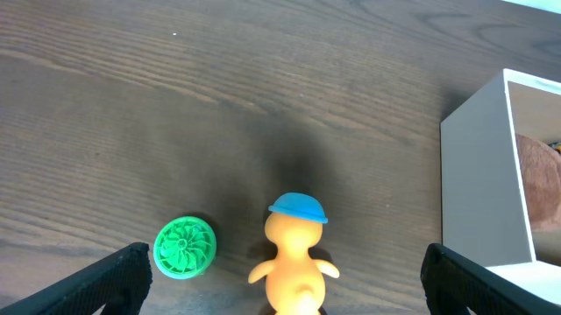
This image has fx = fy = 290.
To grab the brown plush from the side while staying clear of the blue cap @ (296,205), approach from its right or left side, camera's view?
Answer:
right
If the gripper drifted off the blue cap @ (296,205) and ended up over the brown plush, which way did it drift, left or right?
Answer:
right
